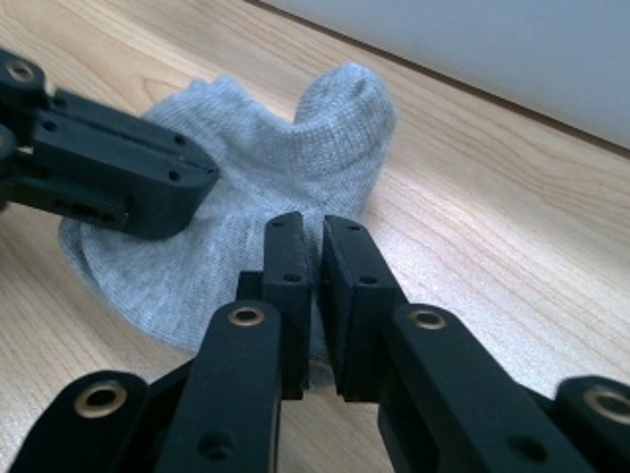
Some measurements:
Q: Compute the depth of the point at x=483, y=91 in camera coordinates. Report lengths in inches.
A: 6.4
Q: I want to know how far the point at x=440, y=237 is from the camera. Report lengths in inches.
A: 5.2
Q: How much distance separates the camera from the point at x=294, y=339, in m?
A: 0.076
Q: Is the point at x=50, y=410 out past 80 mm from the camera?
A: no
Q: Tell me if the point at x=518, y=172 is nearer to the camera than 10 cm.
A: no
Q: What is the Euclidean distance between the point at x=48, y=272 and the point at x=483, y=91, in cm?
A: 16.3
